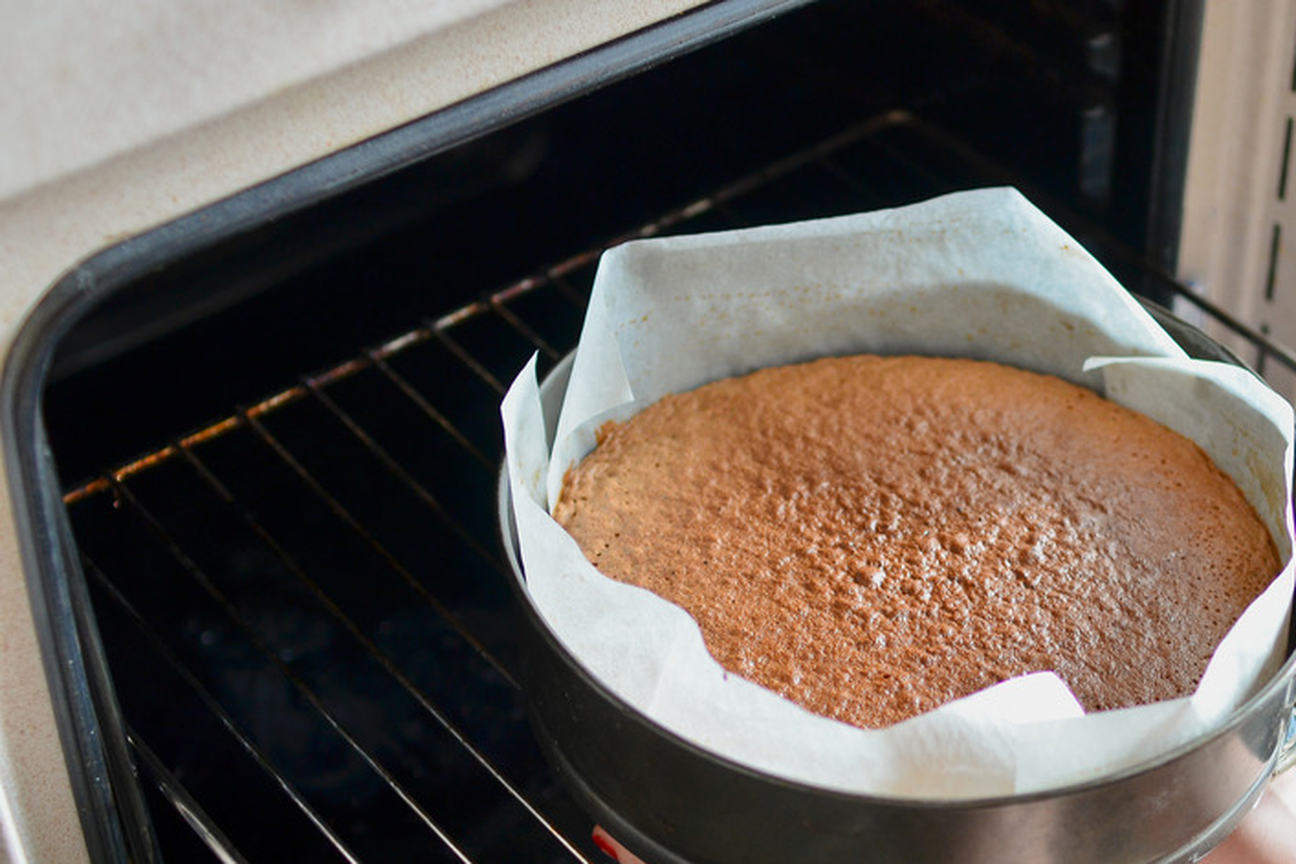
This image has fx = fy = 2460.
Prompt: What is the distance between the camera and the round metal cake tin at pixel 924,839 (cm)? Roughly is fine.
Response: Approximately 63 cm

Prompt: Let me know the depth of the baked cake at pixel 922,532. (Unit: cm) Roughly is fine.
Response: Approximately 74 cm

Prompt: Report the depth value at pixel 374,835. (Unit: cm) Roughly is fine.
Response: Approximately 86 cm

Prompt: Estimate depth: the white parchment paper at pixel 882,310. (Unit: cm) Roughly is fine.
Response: Approximately 81 cm

